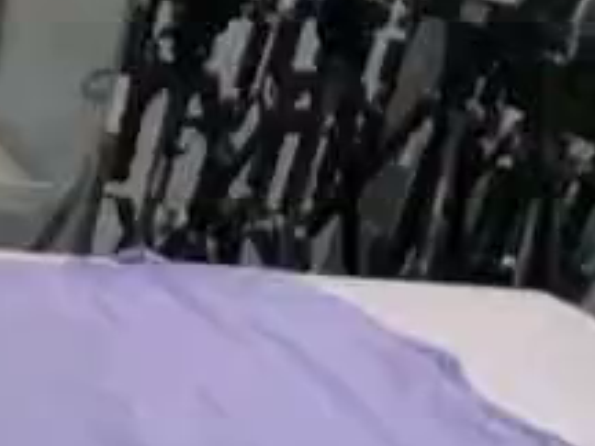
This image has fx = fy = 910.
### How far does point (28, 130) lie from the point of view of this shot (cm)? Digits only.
145

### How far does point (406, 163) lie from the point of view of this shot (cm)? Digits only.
190

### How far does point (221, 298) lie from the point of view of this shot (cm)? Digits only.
75

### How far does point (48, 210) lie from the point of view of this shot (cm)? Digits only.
111

